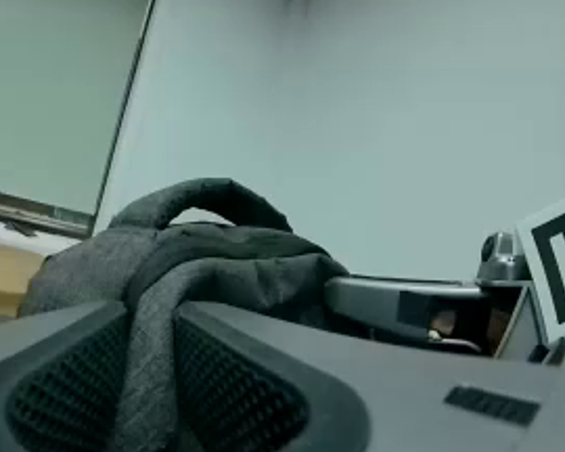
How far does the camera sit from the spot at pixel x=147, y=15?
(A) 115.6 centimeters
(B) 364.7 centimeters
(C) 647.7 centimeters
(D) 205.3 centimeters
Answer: D
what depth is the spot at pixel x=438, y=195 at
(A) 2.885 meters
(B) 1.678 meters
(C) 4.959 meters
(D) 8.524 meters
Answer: B
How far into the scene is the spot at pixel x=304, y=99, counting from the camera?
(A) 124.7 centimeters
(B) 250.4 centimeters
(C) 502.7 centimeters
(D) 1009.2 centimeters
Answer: B
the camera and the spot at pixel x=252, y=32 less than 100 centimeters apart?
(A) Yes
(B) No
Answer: B
